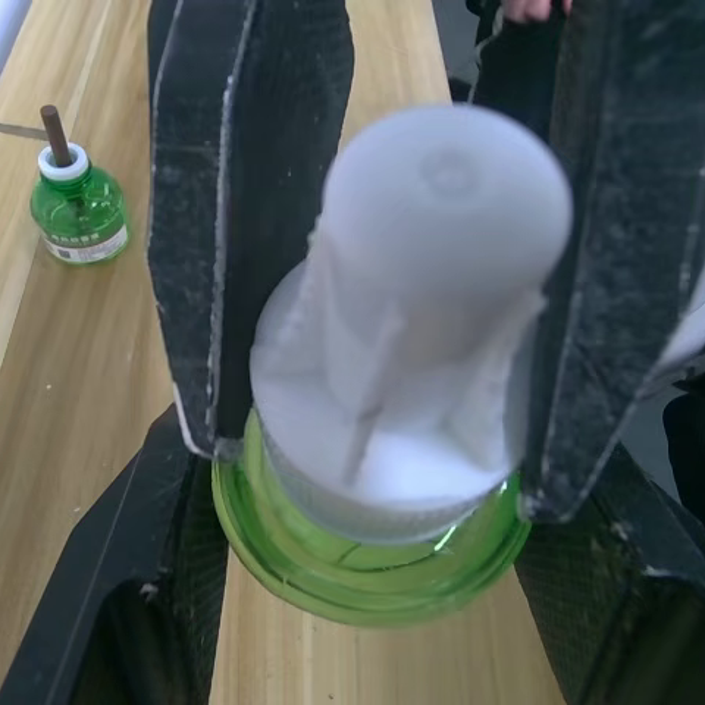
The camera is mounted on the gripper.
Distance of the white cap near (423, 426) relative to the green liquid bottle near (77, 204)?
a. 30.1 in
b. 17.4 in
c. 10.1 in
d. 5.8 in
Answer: c
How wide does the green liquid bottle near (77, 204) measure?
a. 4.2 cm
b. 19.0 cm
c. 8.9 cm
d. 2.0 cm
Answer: a
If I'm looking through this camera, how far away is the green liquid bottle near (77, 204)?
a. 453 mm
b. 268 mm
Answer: b
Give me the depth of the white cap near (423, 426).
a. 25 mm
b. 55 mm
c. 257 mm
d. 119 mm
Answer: b
